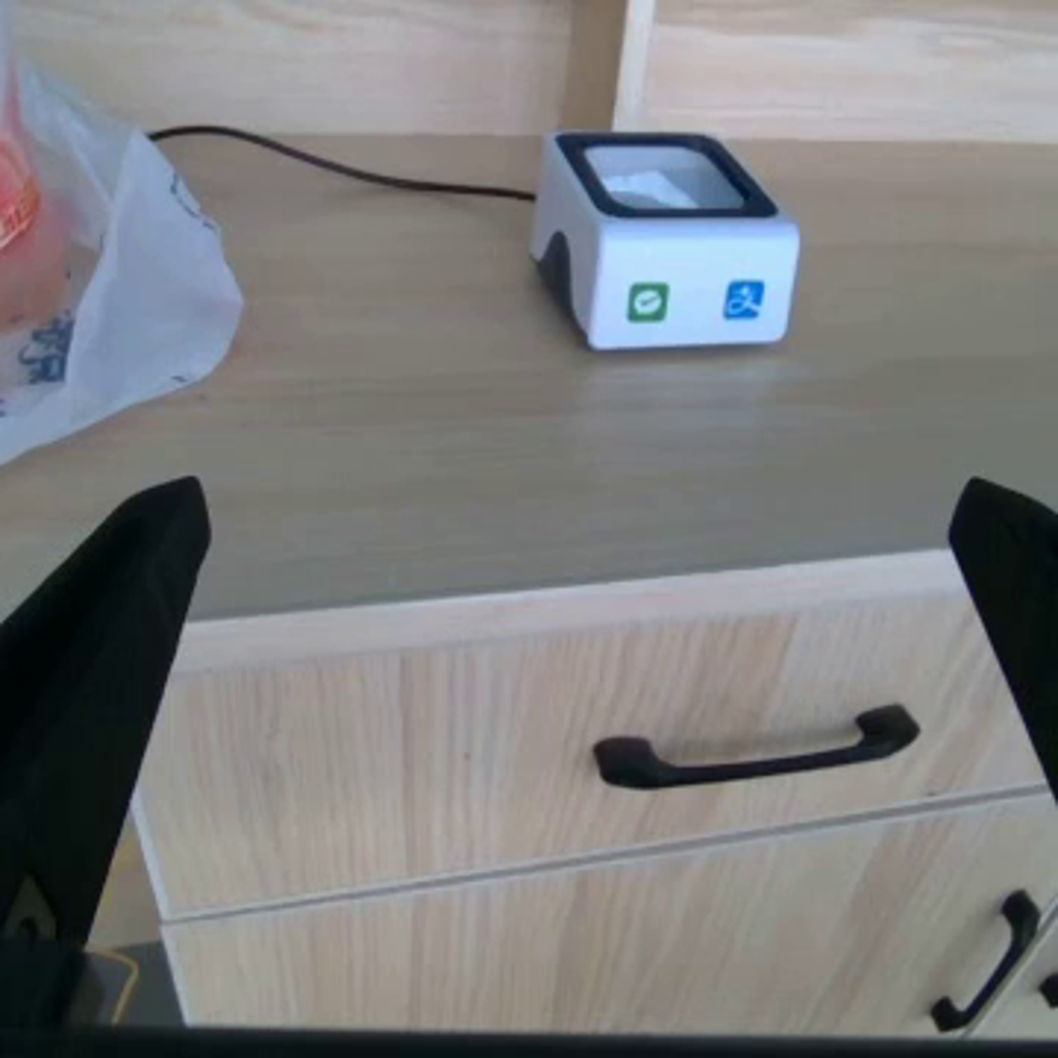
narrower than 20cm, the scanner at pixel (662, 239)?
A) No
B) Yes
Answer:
B
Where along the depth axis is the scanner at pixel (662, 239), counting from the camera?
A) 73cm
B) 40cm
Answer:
B
